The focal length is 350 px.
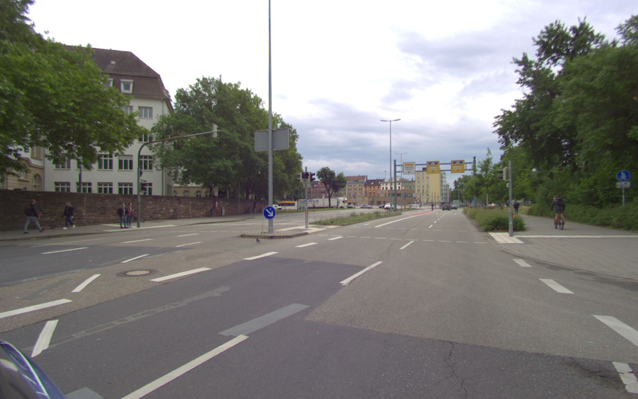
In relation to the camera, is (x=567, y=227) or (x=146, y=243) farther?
(x=567, y=227)

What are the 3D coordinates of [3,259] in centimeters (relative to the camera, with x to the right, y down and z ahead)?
(-802, 149, 885)

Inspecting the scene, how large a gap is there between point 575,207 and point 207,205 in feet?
116

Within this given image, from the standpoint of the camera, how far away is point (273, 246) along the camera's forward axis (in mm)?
11448

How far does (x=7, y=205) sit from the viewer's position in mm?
19931

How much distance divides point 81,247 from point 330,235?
9363mm

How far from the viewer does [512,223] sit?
54.4 feet

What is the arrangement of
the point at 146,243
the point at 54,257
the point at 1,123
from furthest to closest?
1. the point at 1,123
2. the point at 146,243
3. the point at 54,257

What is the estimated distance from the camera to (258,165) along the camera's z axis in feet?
142

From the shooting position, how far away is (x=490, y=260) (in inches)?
374

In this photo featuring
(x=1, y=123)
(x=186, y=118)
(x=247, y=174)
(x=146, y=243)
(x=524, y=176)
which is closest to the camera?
(x=146, y=243)

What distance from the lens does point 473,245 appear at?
1298 centimetres

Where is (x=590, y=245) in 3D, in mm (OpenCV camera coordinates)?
(9001, 1491, 11926)

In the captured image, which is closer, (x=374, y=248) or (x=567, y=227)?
(x=374, y=248)

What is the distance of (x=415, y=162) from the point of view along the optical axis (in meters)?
50.9

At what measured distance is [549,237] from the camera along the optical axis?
1493cm

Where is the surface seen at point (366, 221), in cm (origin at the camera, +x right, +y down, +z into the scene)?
(355, 161, 2665)

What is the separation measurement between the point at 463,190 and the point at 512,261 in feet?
205

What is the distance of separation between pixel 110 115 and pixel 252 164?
22226 mm

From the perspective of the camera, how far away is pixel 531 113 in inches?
1348

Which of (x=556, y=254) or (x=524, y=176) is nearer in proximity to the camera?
(x=556, y=254)

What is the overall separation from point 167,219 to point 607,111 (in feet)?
109

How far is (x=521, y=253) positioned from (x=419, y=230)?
8.39 metres
